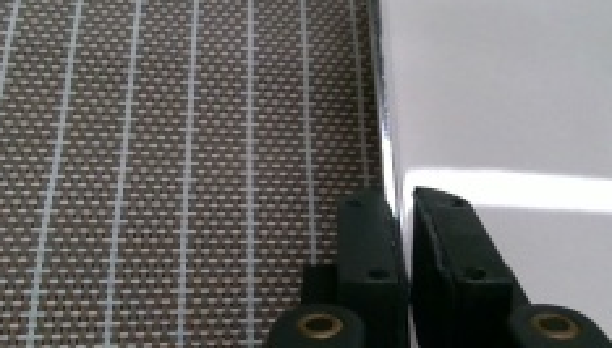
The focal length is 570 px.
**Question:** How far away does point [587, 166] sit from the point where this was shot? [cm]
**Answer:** That's 12.9 cm.

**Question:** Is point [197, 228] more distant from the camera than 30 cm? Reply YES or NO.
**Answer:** NO.

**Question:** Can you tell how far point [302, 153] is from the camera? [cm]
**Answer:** The camera is 12.6 cm from point [302, 153].

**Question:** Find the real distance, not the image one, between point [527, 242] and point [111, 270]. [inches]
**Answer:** About 3.3 in, straight-line.

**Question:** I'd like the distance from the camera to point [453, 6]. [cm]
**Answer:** Approximately 14.5 cm.

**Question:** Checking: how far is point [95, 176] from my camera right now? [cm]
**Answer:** It's 11.7 cm away.

